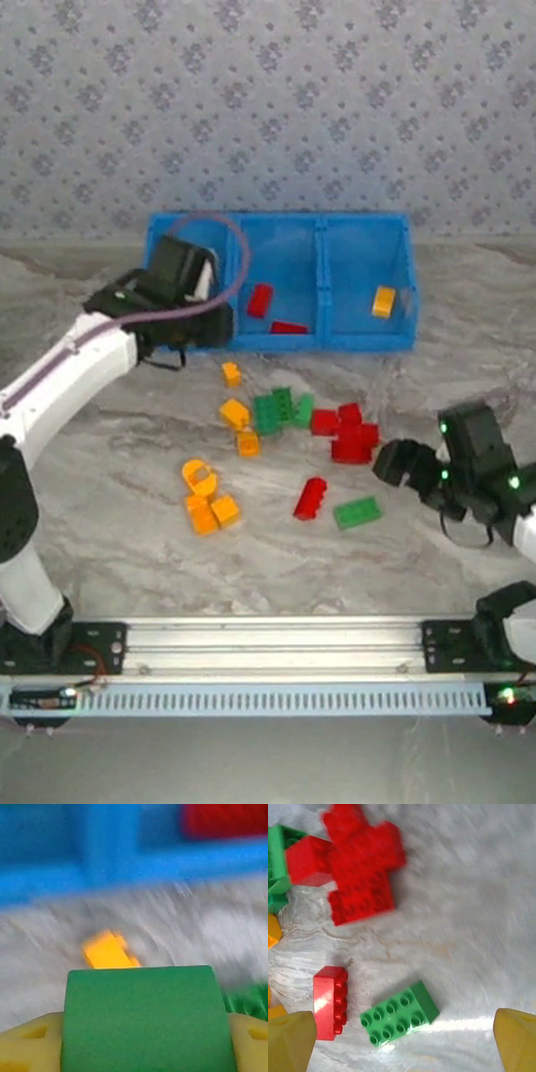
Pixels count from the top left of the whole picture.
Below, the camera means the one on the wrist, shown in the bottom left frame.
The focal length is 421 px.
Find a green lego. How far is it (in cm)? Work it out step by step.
Position in the image: (144, 1009)
Edges: (62, 1051), (233, 1051)
Span in the image = 233 - 62 = 171 px
Physical span ≈ 3.0 cm
Depth = focal length · physical span / span in the image = 421 · 3.0 / 171 = 7.4 cm
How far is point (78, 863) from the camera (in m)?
0.23
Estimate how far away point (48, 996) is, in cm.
26.0
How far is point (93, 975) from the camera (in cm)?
8.4
